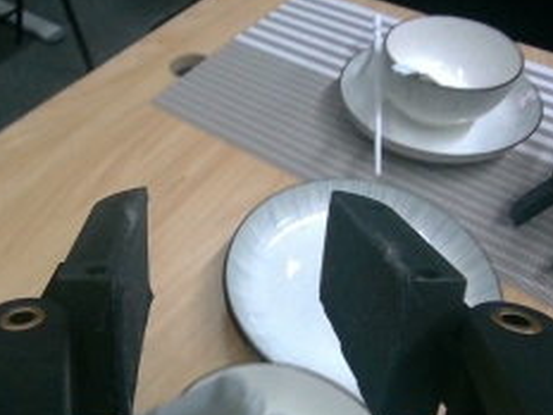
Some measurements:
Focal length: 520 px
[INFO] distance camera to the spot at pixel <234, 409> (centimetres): 13.1
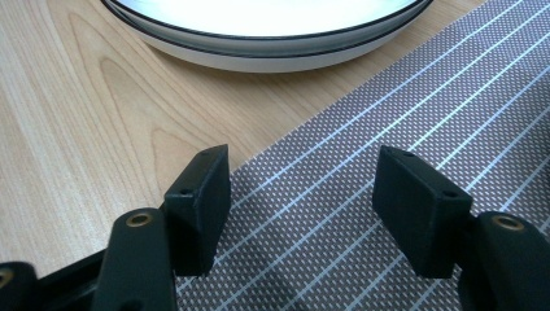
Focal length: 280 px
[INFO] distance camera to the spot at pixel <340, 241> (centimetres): 10.0
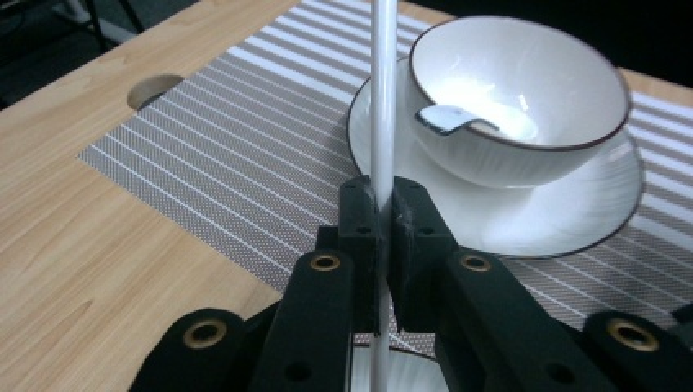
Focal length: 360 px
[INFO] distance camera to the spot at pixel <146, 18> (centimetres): 148.1
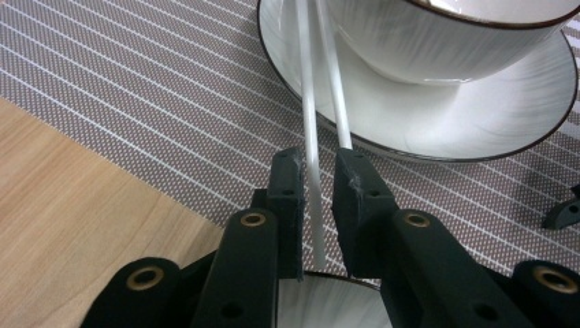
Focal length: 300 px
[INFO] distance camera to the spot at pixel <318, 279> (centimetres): 8.8
